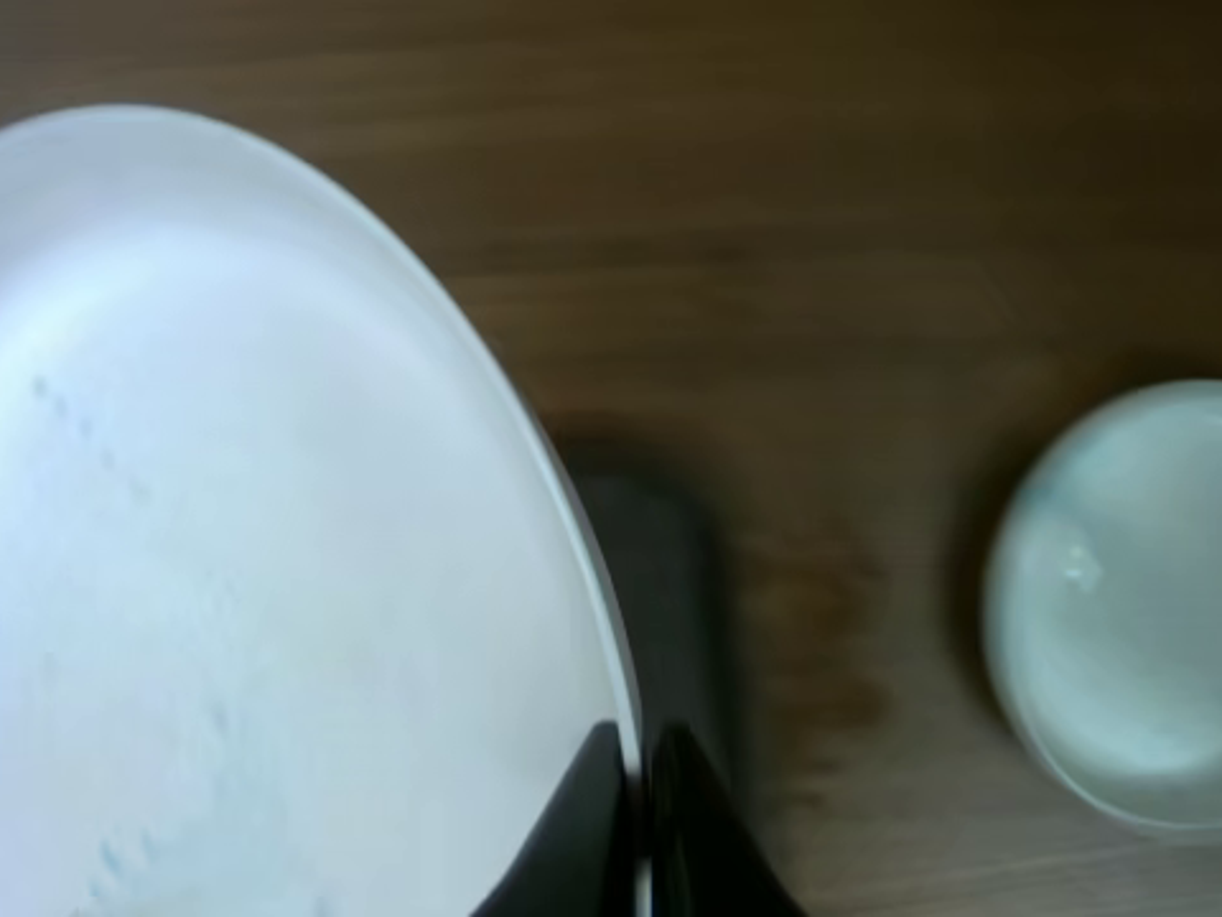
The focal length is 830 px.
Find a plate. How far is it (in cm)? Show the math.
Location: (1205, 589)
Endpoints: (1204, 383), (1204, 836)
Apparent size = 836 - 383 = 453 px
Actual size ≈ 19.3 cm
Distance = focal length × actual size / apparent size = 830 × 19.3 / 453 = 35.4 cm
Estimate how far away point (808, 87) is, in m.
0.346
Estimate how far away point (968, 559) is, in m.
0.352
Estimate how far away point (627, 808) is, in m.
0.077
